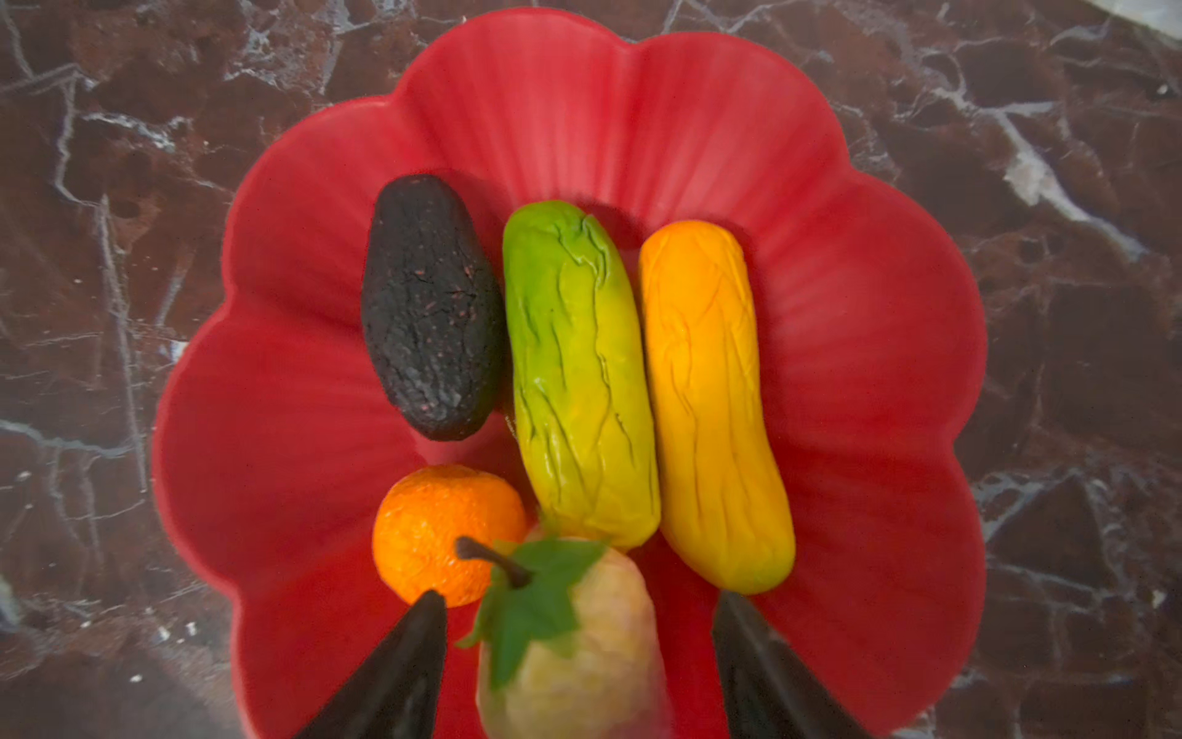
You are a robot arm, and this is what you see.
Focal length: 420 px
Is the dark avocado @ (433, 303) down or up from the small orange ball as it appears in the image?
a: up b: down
a
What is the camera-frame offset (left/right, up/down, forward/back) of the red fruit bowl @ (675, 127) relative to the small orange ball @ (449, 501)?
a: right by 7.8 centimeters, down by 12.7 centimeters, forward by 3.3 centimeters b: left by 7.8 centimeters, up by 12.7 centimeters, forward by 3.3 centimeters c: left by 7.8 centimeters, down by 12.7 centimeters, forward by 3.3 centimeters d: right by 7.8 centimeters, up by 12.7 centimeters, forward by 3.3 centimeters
d
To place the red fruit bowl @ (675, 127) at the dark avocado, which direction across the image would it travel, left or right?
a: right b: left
b
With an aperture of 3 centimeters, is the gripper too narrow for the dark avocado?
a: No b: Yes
b
